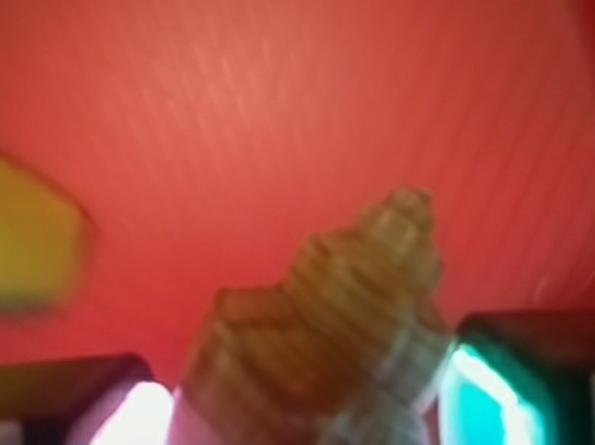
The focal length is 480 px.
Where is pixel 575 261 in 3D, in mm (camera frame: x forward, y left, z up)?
(138, -82, -12)

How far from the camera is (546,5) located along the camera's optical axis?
13.1cm

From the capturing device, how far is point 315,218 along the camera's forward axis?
13.4cm

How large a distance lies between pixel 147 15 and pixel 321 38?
0.048m

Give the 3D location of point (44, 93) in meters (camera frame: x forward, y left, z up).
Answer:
(0.129, 0.069, 0.035)

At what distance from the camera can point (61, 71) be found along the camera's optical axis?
12.9 cm

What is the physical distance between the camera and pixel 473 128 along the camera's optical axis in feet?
0.438

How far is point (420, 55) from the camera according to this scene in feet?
0.431

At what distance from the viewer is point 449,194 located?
13.5 centimetres

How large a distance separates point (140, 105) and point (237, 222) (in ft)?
0.136

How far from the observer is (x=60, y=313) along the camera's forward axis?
0.440ft

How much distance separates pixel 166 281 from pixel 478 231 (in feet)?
0.294

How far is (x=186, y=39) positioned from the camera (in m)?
0.129

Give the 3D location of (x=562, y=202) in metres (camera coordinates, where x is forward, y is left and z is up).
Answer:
(0.136, -0.077, 0.006)

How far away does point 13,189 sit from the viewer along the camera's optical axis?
4.50 inches
